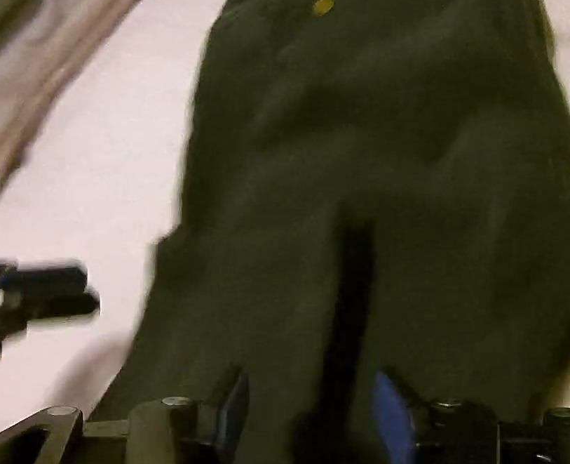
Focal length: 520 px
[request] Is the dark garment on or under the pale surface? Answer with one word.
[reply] On
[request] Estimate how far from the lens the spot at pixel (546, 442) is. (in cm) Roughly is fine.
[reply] Looks like 8 cm.
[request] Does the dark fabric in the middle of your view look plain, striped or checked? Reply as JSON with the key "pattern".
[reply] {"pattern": "plain"}
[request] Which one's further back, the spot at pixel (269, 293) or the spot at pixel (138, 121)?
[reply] The spot at pixel (138, 121), I'd say.
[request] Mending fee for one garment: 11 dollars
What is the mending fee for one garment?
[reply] 11 dollars
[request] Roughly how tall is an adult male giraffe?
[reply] An adult male giraffe is roughly 5 to 5.5 metres tall.
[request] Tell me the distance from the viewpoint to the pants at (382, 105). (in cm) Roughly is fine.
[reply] Depth: 25 cm.
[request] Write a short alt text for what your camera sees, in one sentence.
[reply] A blurry close-up of a dark garment spread out on a pale surface, with black gripper parts at the bottom edge.
